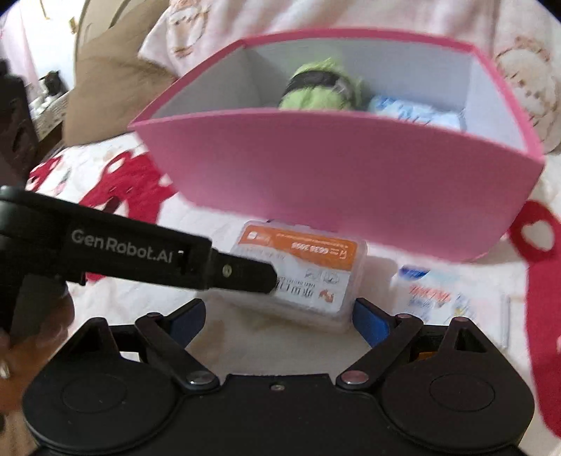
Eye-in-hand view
> Tell me which of pixel 124,431 and pixel 157,136 sits nearer to the lens.
Pixel 124,431
> Tell me which of pixel 107,205 and pixel 499,226 sits nearer to the lens.
Pixel 499,226
> Tell me which of pixel 393,189 and pixel 222,391 sits nearer to the lens.
Pixel 222,391
> the camera and pixel 282,112 less than 3 in apart? Write 1 for yes and 0 for no.
0
> distance pixel 282,112 and pixel 124,431
(Unit: inches)
5.3 in
